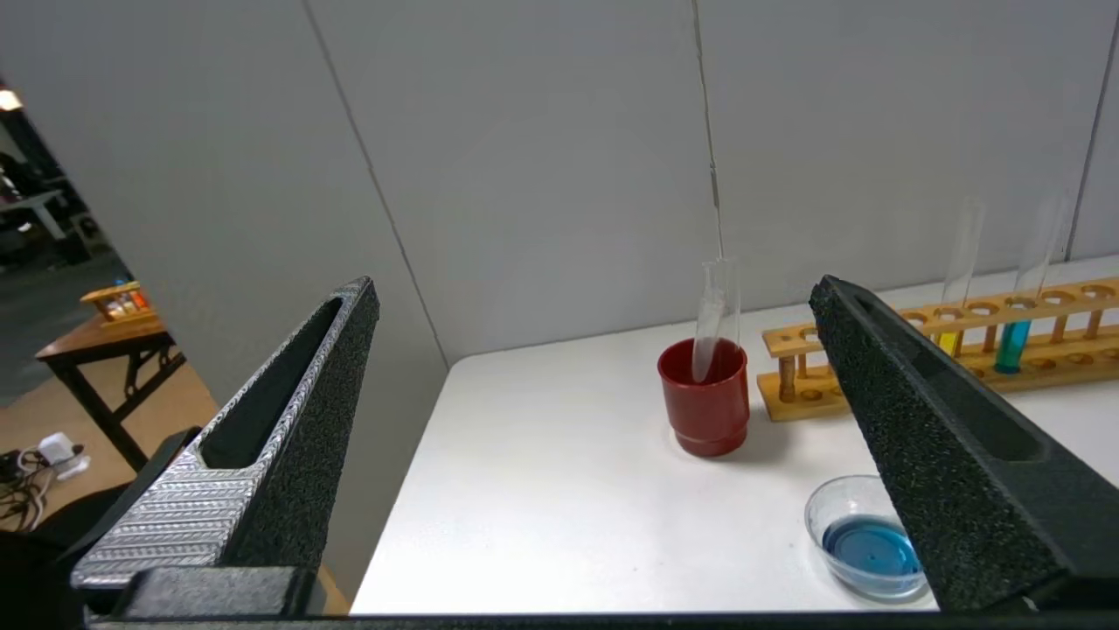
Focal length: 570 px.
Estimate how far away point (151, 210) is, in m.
0.76
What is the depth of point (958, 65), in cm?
56.9
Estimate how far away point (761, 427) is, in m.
0.55
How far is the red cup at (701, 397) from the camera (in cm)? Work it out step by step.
Real size ~ 7.2 cm
Edges: (665, 399), (746, 395)
Size in the image = sqrt((746 - 665)**2 + (399 - 395)**2) = 81 px
Distance from the camera = focal length * real size / size in the image = 570 * 7.2 / 81 = 50.7 cm
